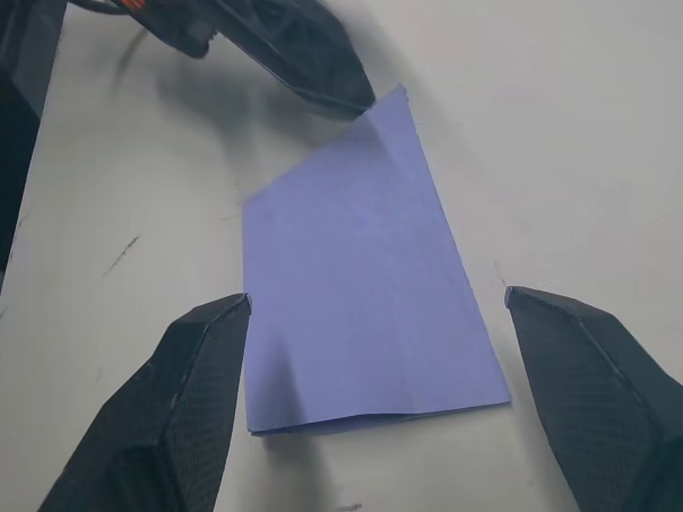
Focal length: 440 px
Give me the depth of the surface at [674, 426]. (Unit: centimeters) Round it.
~6 centimeters.
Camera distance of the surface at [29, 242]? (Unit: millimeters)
~165 millimeters.
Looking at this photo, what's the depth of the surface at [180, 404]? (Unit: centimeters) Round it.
~6 centimeters.
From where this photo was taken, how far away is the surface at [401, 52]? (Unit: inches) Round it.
~8 inches.
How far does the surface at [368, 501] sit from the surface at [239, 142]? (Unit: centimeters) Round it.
~14 centimeters.
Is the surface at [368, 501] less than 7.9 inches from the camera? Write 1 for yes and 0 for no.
1
